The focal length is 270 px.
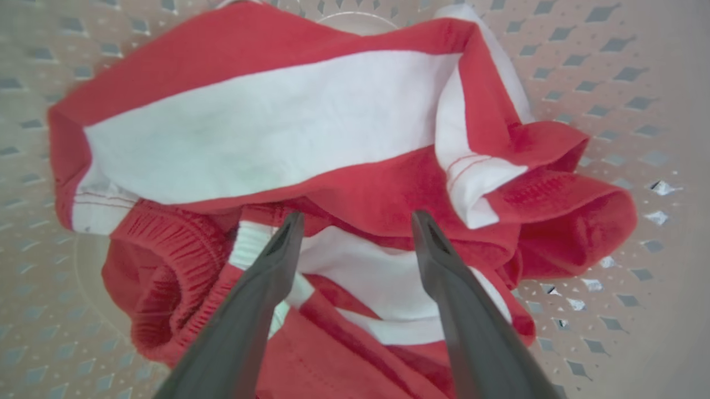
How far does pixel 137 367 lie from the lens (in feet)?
0.538

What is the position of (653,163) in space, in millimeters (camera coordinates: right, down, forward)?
(113, -18, 96)

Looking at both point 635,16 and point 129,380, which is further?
point 129,380

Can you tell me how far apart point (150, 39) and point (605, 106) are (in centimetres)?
17.7

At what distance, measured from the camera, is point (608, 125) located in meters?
0.102

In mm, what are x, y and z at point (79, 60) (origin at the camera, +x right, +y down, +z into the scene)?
(-95, -52, 86)

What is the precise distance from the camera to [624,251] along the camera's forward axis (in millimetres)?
107

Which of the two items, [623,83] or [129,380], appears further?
[129,380]

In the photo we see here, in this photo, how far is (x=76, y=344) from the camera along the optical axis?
0.469 ft

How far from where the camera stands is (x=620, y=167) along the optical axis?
107mm

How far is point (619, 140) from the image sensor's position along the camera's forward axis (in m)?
0.102

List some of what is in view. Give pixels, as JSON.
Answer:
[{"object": "white band", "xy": [360, 277]}]

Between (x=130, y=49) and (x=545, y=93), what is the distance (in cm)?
17.0

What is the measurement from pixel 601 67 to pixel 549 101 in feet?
0.082

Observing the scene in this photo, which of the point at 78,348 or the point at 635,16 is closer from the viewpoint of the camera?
the point at 635,16

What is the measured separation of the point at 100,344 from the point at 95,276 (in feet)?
0.137

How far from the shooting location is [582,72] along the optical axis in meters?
0.098

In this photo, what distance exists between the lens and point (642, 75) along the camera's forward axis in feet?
0.270
